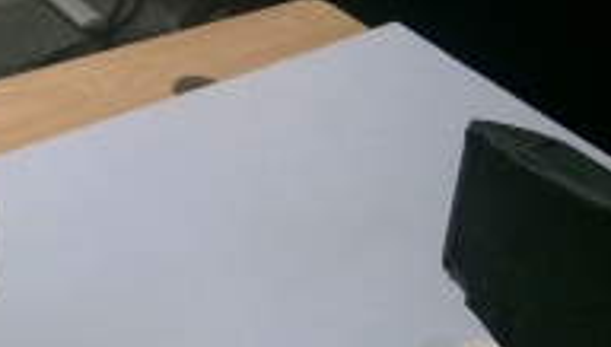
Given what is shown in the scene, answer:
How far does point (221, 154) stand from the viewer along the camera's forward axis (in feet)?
1.62

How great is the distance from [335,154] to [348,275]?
124 millimetres

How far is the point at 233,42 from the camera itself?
672 mm

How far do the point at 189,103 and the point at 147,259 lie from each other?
0.567 ft

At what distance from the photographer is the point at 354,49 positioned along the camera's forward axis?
0.68 m

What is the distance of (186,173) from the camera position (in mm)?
467

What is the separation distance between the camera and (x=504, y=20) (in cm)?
138.4

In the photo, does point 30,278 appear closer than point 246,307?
Yes

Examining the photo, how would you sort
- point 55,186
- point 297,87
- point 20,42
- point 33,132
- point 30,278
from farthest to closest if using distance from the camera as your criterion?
point 20,42, point 297,87, point 33,132, point 55,186, point 30,278

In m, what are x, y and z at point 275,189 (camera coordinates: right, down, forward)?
(-0.022, 0.011, 0.484)

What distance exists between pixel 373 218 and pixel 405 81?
205 mm

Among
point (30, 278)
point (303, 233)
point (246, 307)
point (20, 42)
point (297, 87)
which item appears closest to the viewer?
point (30, 278)

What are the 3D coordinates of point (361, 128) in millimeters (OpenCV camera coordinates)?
(42, -35, 576)

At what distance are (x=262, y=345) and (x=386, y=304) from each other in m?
0.09

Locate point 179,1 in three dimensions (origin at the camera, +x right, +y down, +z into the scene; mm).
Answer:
(-393, -535, 2161)

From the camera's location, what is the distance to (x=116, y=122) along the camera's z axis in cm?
48.9

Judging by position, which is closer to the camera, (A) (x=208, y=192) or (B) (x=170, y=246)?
(B) (x=170, y=246)

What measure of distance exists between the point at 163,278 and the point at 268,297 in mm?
63

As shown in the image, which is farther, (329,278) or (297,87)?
(297,87)

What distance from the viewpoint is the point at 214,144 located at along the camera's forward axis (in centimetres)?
50.2

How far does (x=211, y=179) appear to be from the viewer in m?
0.47

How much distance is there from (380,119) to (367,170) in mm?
76

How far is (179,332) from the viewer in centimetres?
36.3
